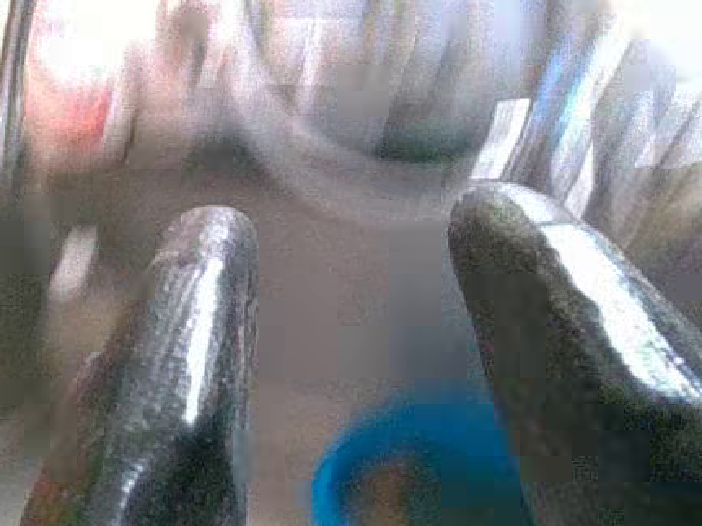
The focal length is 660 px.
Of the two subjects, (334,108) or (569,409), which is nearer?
(569,409)

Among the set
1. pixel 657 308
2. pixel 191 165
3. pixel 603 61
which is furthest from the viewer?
pixel 191 165

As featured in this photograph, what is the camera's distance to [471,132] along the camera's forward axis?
0.423 meters

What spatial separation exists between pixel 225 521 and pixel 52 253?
0.550 meters

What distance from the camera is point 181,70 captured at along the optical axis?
49.8 centimetres

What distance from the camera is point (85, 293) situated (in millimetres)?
556

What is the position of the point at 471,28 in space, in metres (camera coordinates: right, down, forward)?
(0.074, -0.146, 0.407)

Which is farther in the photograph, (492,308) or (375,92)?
(375,92)

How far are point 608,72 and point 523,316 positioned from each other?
1.187 feet

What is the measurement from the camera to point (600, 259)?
7.2cm

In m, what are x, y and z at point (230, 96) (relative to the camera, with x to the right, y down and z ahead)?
(-0.084, -0.115, 0.439)

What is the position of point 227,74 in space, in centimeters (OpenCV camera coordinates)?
(-8.7, -13.2, 44.1)

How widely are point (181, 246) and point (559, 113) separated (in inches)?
14.67

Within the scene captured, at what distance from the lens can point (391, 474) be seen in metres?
0.468

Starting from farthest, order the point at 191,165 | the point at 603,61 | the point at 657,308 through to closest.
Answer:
the point at 191,165, the point at 603,61, the point at 657,308

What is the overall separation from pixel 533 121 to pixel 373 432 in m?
0.236

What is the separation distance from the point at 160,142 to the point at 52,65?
10.2 cm

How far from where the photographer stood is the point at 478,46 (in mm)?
408

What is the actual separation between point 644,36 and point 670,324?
14.50 inches

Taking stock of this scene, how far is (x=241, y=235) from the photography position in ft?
0.288

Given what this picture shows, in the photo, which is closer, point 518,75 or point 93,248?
point 518,75

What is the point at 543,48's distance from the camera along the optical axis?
40.2cm

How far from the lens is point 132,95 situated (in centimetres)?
51.7
